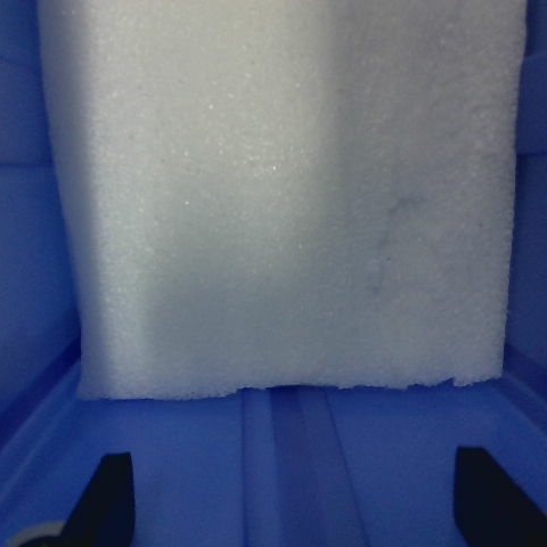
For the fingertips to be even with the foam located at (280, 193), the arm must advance 1.6in.
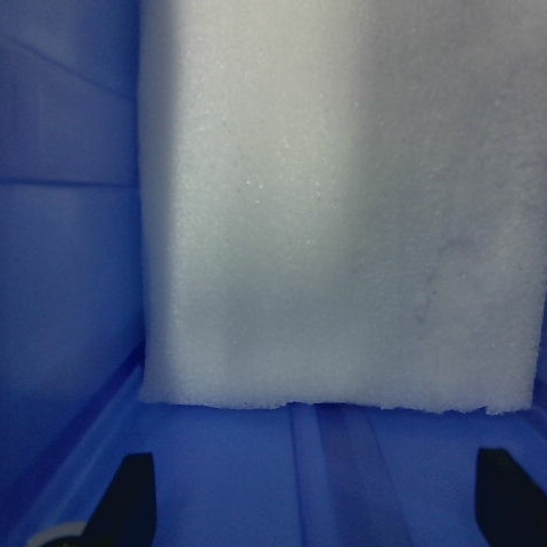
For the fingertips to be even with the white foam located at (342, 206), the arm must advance 2.4in.
